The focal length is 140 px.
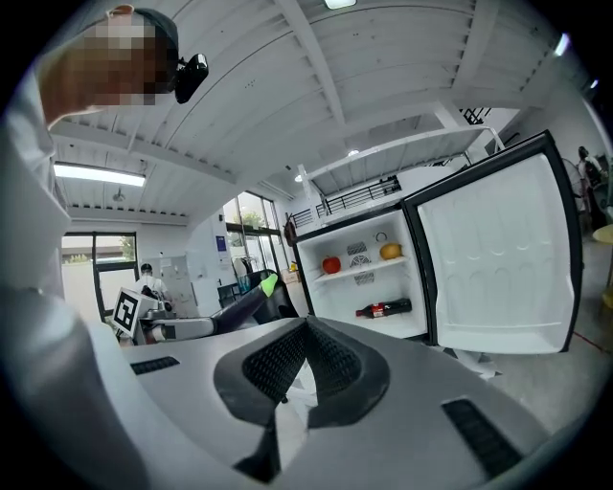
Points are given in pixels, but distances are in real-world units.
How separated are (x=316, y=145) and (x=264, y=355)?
2264 mm

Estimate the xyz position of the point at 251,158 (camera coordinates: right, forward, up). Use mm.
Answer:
(-873, 1980, 1372)

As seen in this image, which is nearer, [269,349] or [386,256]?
[269,349]

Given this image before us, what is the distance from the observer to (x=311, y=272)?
0.559m

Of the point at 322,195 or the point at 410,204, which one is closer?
the point at 410,204

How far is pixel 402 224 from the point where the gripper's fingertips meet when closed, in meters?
0.438

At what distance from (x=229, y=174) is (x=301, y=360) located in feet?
8.932

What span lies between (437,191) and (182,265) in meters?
3.504

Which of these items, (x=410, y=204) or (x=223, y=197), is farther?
(x=223, y=197)

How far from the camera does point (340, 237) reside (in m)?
0.670

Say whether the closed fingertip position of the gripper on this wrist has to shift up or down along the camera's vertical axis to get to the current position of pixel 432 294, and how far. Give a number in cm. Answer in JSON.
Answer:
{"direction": "down", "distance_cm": 7.8}

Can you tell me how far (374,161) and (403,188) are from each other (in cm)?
530.1

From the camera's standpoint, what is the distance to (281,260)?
607.2 centimetres

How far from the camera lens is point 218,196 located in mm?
2509

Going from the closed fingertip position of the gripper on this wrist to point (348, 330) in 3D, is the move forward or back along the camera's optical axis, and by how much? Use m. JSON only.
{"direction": "back", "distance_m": 0.023}

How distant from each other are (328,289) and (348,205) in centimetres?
571.7

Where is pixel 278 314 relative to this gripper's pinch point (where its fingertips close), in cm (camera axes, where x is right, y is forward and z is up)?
(-26.1, 114.2, -57.7)

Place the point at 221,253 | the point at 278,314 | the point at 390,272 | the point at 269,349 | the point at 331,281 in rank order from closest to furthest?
1. the point at 269,349
2. the point at 390,272
3. the point at 331,281
4. the point at 278,314
5. the point at 221,253

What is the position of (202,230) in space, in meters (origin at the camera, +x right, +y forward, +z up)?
(-2.656, 3.200, 0.404)

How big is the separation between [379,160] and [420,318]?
4.223 feet

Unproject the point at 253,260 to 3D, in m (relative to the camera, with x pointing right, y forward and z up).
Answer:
(-1.867, 4.819, -0.511)

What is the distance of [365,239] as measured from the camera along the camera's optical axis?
62.7cm

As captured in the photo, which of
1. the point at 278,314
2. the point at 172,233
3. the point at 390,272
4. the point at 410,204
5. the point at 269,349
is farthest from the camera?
the point at 172,233

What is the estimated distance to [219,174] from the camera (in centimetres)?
193.5

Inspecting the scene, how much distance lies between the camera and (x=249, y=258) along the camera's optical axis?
15.134 ft

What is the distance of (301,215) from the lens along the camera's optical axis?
7121 millimetres

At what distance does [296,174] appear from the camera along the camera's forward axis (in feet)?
17.922
